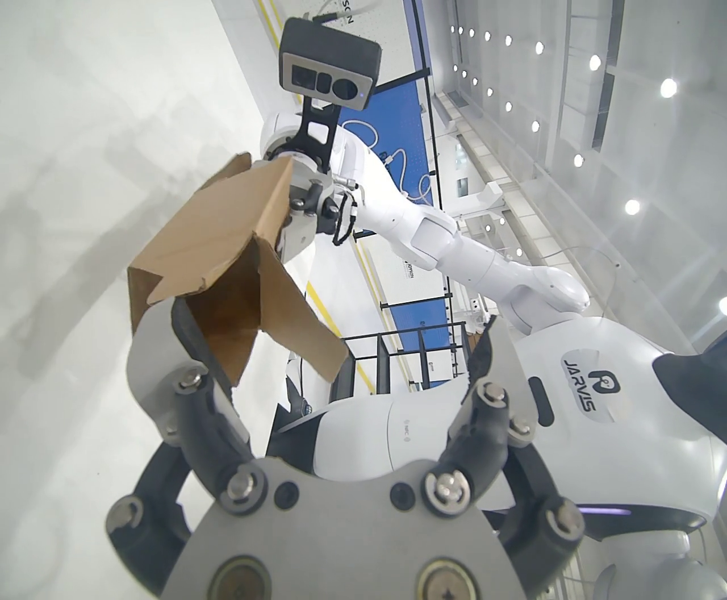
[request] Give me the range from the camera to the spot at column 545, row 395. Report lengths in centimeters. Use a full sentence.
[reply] Along the camera's viewing axis, the spot at column 545, row 395 is 36.0 cm out.
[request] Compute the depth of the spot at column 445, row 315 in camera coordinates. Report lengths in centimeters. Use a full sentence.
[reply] From the lens, the spot at column 445, row 315 is about 395.8 cm away.
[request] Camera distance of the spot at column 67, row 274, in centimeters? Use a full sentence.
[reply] The distance from the camera to the spot at column 67, row 274 is 20.2 cm.
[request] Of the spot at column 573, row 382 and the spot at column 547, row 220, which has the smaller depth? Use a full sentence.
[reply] Between the spot at column 573, row 382 and the spot at column 547, row 220, the one that comes first in depth is the spot at column 573, row 382.
